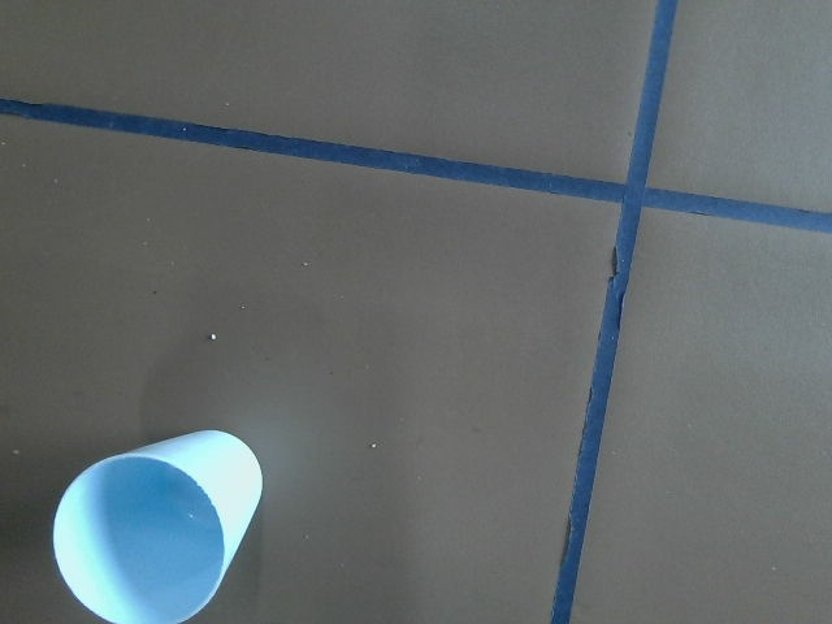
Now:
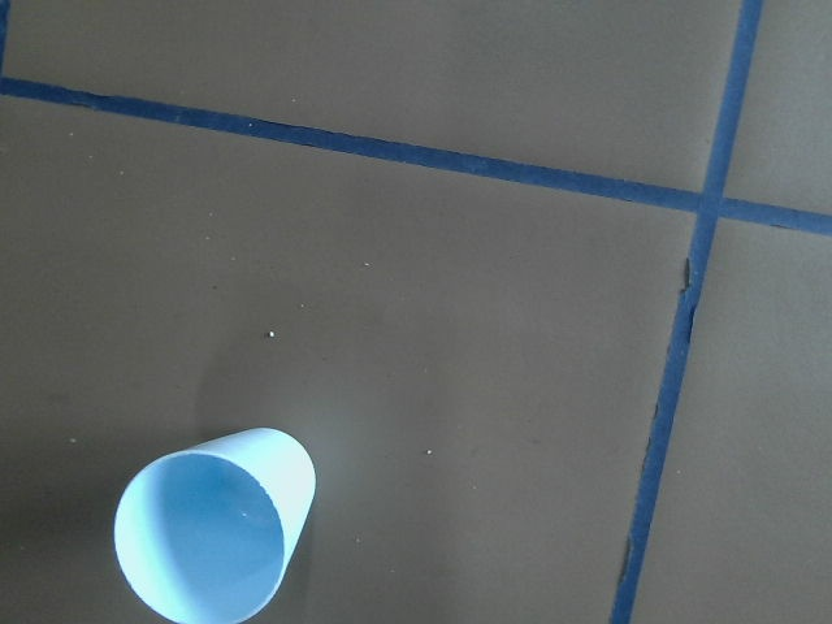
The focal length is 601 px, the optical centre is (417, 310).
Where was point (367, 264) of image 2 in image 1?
[305, 263]
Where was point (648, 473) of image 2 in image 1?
[585, 456]
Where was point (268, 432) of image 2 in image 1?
[212, 433]
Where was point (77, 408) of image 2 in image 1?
[19, 418]
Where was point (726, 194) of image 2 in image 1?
[648, 184]
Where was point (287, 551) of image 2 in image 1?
[229, 551]
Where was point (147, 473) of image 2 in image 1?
[86, 478]
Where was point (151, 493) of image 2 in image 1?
[91, 498]
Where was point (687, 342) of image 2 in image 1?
[617, 328]
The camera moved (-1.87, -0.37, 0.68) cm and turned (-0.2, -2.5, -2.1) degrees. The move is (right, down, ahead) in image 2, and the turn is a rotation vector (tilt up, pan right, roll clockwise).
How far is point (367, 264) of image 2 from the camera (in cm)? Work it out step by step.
In image 1: (305, 263)
Lens distortion: small
With the camera's turn undone = (305, 263) rotated by (0.2, 2.5, 2.1) degrees = (334, 258)
Disparity in x = 334 − 367 = -33 px
Pixels from centre = 334 − 417 = -83 px
Depth = (focal length × move right − pixels from centre × move ahead) ÷ disparity = (601 × (-1.87) − (-83) × 0.68) ÷ (-33) = (-1123.87 − (-56.44)) ÷ (-33) = -1067.43 ÷ (-33) = 32.3 cm
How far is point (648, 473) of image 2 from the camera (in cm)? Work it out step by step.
In image 1: (585, 456)
Lens distortion: small
With the camera's turn undone = (585, 456) rotated by (0.2, 2.5, 2.1) degrees = (608, 462)
Disparity in x = 608 − 648 = -40 px
Pixels from centre = 608 − 417 = 191 px
Depth = (focal length × move right − pixels from centre × move ahead) ÷ disparity = (601 × (-1.87) − 191 × 0.68) ÷ (-40) = (-1123.87 − 129.88) ÷ (-40) = -1253.75 ÷ (-40) = 31.3 cm
